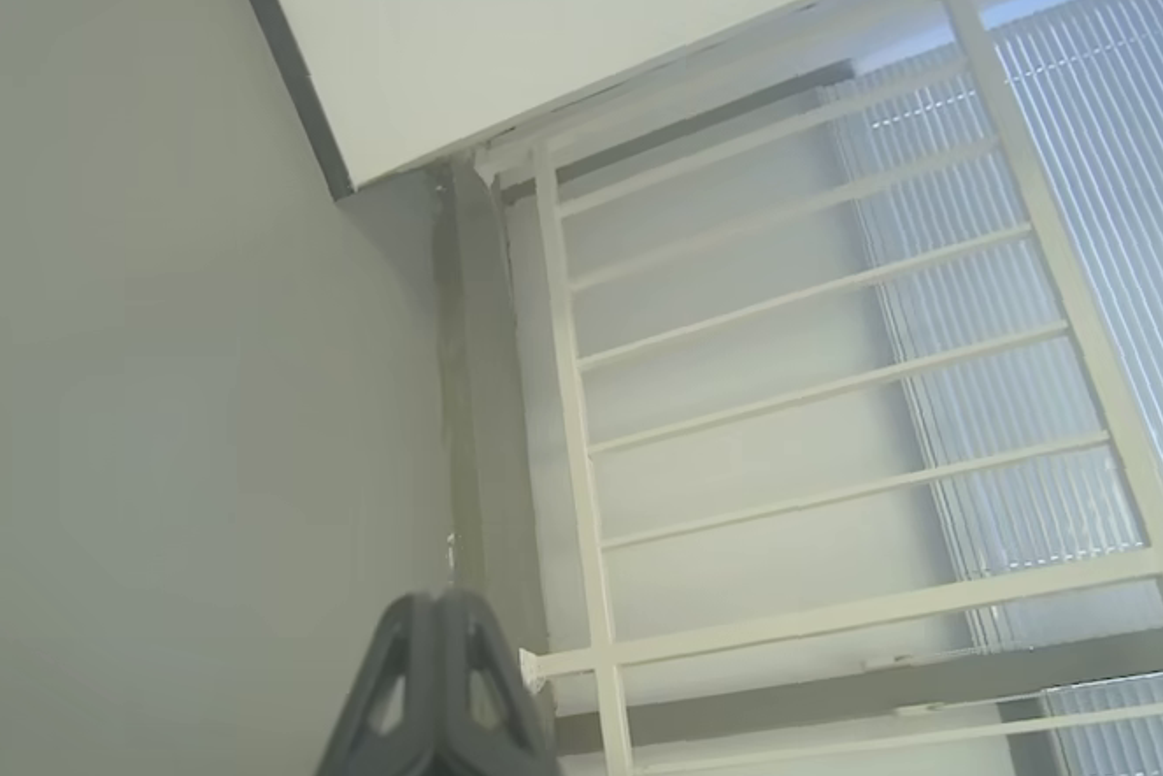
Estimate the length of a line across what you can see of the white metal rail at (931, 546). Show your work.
Real size: about 72.8 cm
Edges: (580, 674), (1158, 465)
Apparent size = sqrt((1158 - 580)^2 + (674 - 465)^2) = 615 px
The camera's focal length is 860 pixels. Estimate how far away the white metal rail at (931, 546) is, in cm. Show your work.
Depth = focal length * real size / apparent size = 860 * 72.8 / 615 = 101.8 cm
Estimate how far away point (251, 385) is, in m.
1.05
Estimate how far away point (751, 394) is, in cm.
122.4
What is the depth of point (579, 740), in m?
1.19
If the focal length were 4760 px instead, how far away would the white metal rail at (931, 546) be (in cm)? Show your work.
Depth = focal length * real size / apparent size = 4760 * 72.8 / 615 = 563.5 cm
